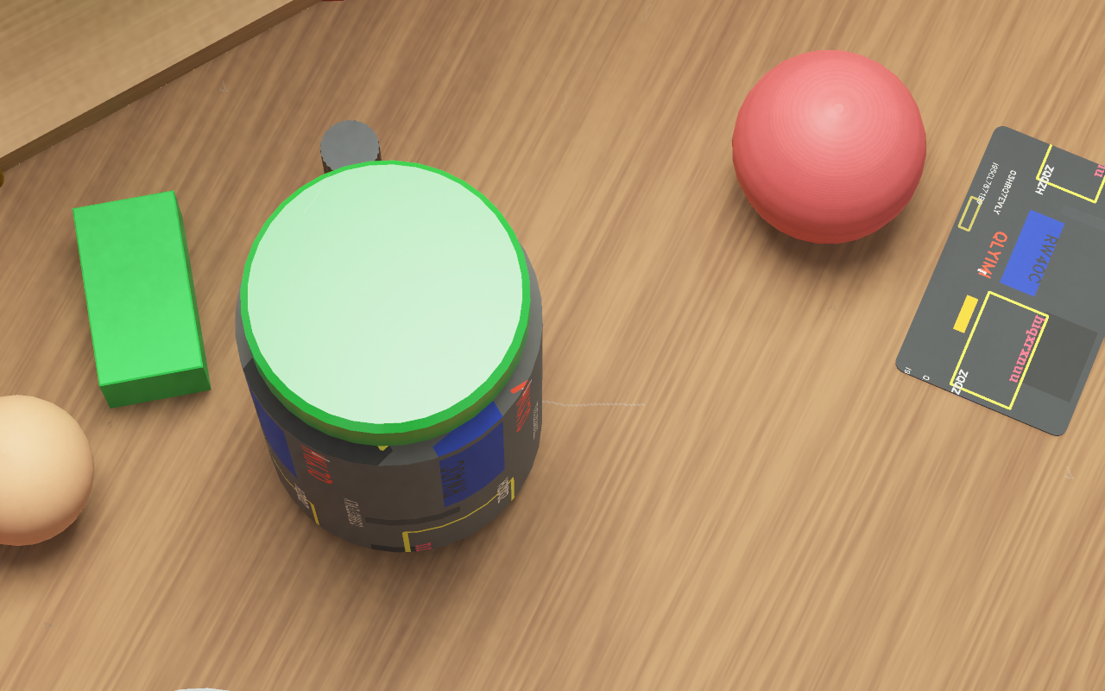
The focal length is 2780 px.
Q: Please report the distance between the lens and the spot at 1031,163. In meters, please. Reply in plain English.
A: About 0.85 m from the camera.
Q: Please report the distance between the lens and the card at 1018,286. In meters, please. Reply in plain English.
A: About 0.83 m from the camera.
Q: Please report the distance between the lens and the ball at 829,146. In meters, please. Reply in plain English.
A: About 0.79 m from the camera.
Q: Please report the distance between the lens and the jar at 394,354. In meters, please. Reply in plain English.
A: About 0.70 m from the camera.
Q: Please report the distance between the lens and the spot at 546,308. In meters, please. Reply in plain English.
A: About 0.83 m from the camera.
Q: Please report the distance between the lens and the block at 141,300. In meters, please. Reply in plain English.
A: About 0.81 m from the camera.
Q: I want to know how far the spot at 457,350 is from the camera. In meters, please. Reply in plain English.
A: It's roughly 0.70 m from the lens.
